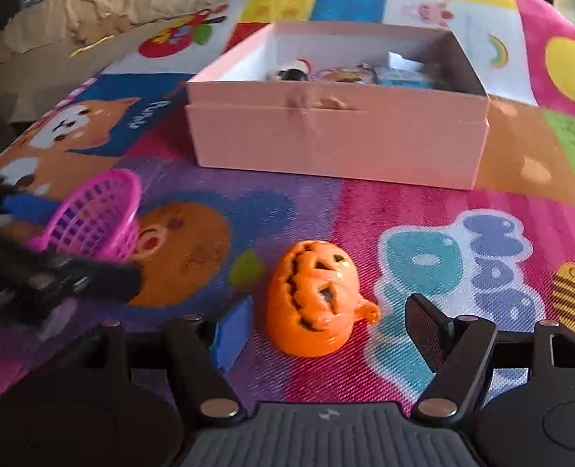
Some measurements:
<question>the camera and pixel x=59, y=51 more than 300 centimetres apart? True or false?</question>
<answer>False</answer>
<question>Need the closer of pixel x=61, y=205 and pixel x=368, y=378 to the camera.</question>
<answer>Pixel x=368, y=378</answer>
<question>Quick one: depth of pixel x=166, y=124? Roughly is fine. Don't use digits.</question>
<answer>Thirty-four centimetres</answer>
